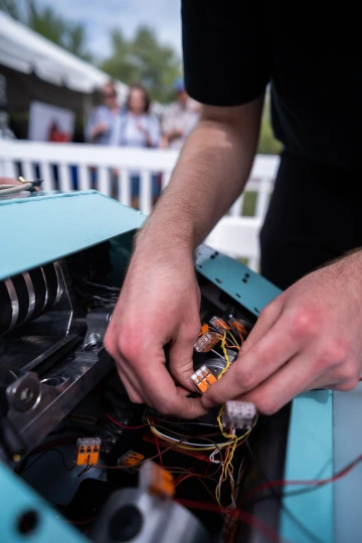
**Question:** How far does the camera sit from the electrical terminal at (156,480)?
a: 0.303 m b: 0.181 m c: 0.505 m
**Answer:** a

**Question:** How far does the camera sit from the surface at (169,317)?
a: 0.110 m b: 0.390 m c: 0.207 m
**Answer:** b

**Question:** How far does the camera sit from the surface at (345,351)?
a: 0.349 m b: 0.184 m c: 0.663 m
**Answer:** a

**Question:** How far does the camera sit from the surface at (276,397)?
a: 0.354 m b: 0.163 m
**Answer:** a

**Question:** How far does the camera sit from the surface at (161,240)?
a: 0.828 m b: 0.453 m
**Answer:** b

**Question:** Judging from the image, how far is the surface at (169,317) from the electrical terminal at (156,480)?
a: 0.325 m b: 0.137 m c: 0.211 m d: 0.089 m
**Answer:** b

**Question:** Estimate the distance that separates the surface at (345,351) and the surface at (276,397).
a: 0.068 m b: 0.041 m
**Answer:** a

